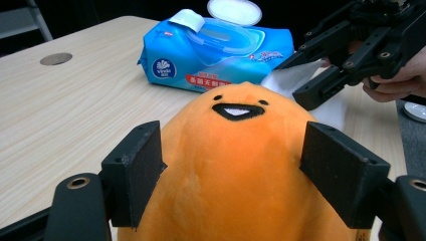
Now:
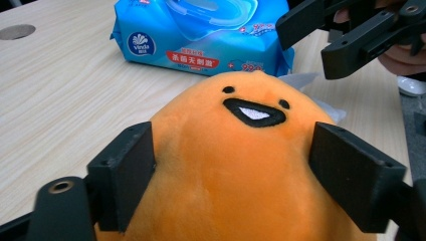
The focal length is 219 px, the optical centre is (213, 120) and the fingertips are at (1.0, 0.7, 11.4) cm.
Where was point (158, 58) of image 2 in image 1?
[178, 81]
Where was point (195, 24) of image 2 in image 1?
[211, 52]
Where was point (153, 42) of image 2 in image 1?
[174, 67]
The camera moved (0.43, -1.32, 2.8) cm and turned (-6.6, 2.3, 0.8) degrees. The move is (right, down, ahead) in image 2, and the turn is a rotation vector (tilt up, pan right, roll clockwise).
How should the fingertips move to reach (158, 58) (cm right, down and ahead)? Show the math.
In image 1: (178, 81)
Lens distortion: small
With the camera's turn undone = (178, 81) rotated by (6.6, -2.3, -0.8) degrees = (167, 54)
Shift in x = 167 - 158 = 9 px, too small to triangulate
Estimated depth ~ 25.4 cm
Right of the camera = (x - centre x) * depth / focal length = (158 - 213) * 25.4 / 219 = -6.4 cm
Down from the camera = (y - centre y) * depth / focal length = (58 - 120) * 25.4 / 219 = -7.2 cm
Offset = (right, down, depth) - fingertips = (-6.4, -7.2, 25.4) - (1.0, 0.7, 11.4) = (-7.4, -7.9, 14.0) cm
Between the fingers? no
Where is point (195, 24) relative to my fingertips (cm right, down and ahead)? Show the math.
In image 1: (211, 52)
Lens distortion: small
With the camera's turn undone = (211, 52) rotated by (6.6, -2.3, -0.8) degrees = (201, 23)
Shift in x = 201 - 195 = 6 px, too small to triangulate
Estimated depth ~ 23.0 cm
Right of the camera = (x - centre x) * depth / focal length = (195 - 213) * 23.0 / 219 = -1.9 cm
Down from the camera = (y - centre y) * depth / focal length = (24 - 120) * 23.0 / 219 = -10.1 cm
Offset = (right, down, depth) - fingertips = (-1.9, -10.1, 23.0) - (1.0, 0.7, 11.4) = (-2.9, -10.8, 11.6) cm
Between the fingers? no
